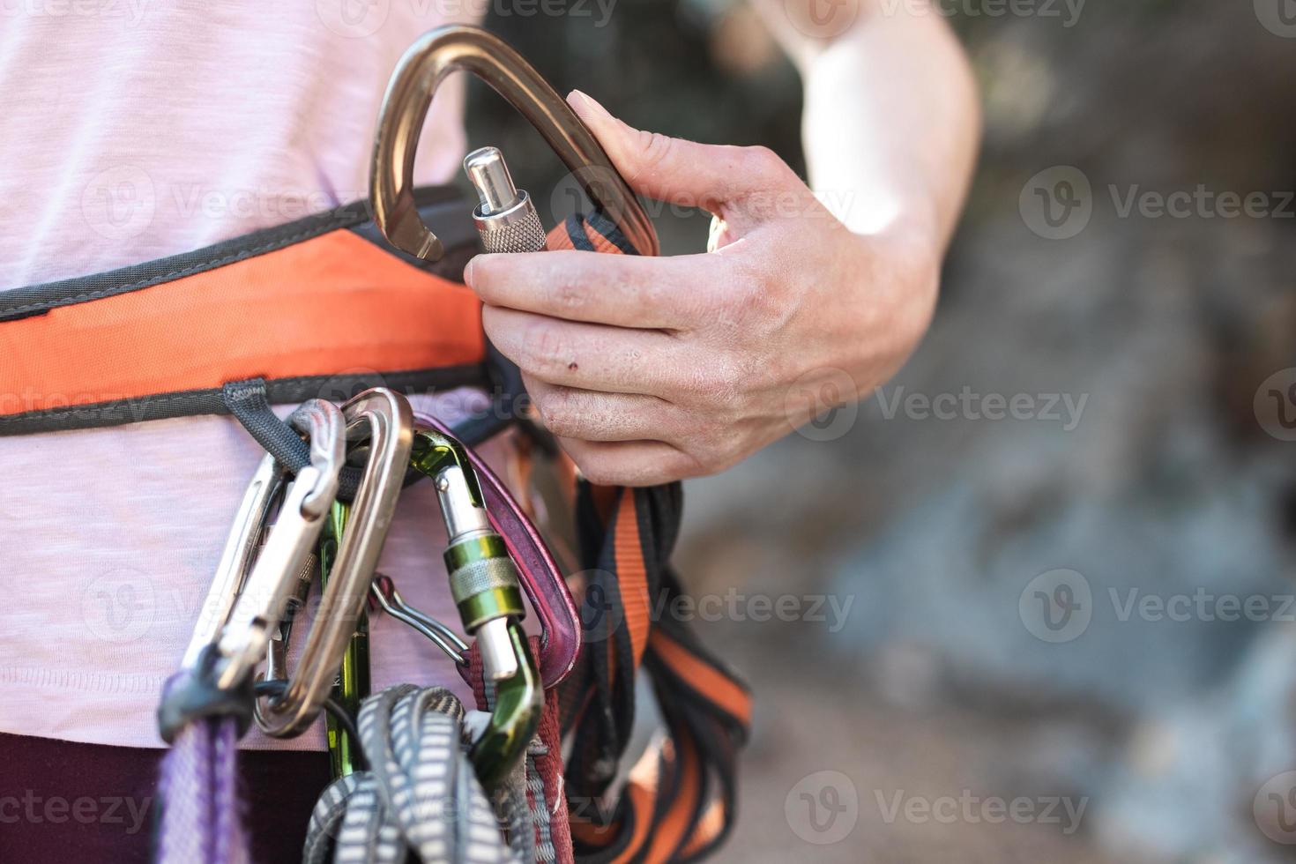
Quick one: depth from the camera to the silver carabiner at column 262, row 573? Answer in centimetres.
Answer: Depth: 34.3 cm.
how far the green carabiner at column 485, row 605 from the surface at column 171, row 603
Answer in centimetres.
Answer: About 9.6 cm.
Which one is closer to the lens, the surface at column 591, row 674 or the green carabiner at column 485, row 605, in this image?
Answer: That's the green carabiner at column 485, row 605.
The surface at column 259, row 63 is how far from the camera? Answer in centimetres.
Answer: I'd estimate 41.7 cm.
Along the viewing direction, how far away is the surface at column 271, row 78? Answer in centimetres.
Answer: Somewhere near 41.6 cm.
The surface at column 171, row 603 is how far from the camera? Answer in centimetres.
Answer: 37.9 cm.
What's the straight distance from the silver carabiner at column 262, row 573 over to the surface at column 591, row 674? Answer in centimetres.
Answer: Best guess: 15.2 cm.
